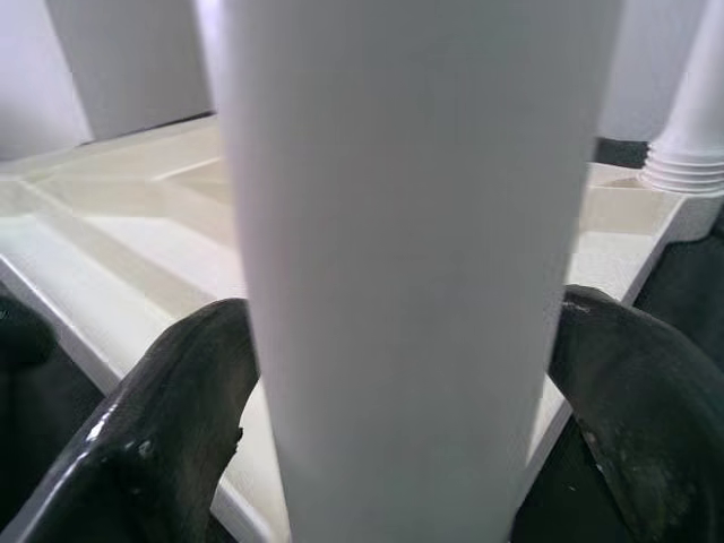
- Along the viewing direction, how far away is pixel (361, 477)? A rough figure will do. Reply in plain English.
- Roughly 7 centimetres from the viewpoint.
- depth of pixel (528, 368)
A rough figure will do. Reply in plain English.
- It's 7 centimetres away.
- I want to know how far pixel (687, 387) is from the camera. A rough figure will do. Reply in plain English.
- Close to 7 centimetres.
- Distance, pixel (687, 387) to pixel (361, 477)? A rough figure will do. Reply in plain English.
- About 5 centimetres, straight-line.
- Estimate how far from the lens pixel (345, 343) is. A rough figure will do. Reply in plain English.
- I'd estimate 6 centimetres.
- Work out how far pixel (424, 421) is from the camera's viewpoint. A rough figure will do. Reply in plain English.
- I'd estimate 6 centimetres.
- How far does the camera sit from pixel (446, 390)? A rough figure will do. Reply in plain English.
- 6 centimetres from the camera.
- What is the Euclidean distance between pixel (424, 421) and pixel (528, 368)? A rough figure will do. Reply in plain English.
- roughly 2 centimetres
